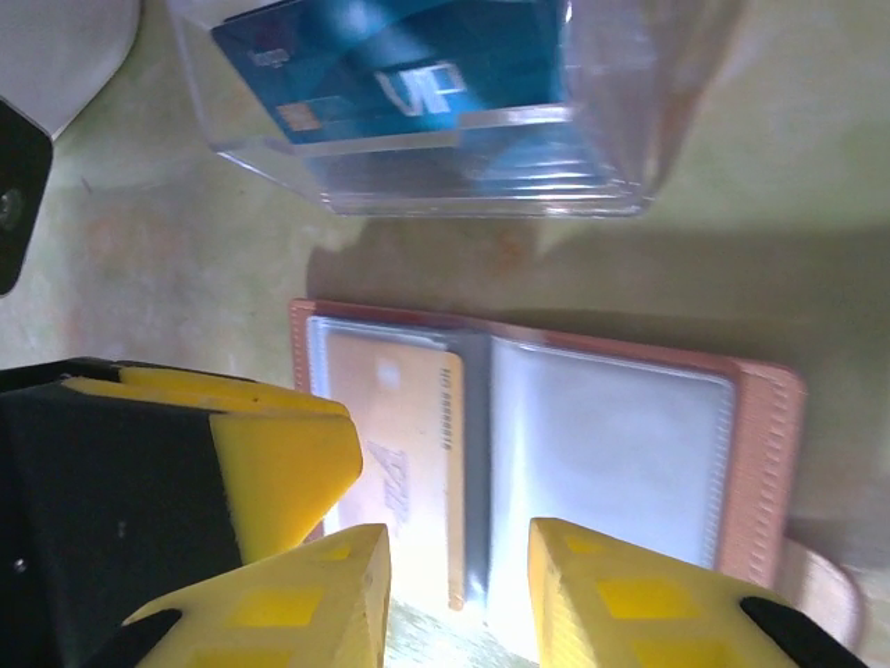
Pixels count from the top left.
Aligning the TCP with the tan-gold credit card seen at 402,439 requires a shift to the left.
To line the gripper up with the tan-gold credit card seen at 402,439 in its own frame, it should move 16 mm left and 28 mm down.
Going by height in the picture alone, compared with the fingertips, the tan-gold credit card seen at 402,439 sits higher.
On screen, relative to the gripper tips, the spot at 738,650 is lower.
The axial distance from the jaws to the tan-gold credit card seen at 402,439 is 71 mm.
